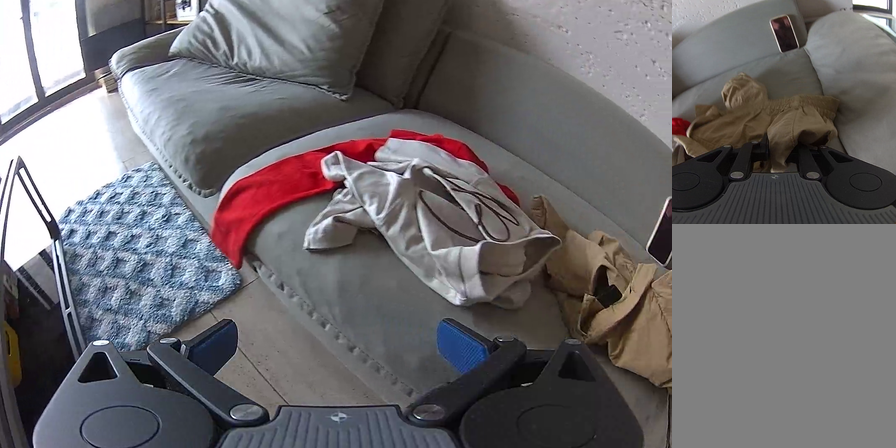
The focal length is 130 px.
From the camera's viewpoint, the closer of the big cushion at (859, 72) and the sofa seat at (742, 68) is the big cushion.
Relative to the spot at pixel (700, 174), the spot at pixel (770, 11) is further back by 12 inches.
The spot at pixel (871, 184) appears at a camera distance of 2 inches.
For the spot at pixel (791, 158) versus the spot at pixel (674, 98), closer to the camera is the spot at pixel (791, 158).
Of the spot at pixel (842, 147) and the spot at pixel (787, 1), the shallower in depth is the spot at pixel (842, 147).
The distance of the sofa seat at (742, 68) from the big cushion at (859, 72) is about 17 inches.
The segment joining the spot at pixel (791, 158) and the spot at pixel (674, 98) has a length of 33 inches.
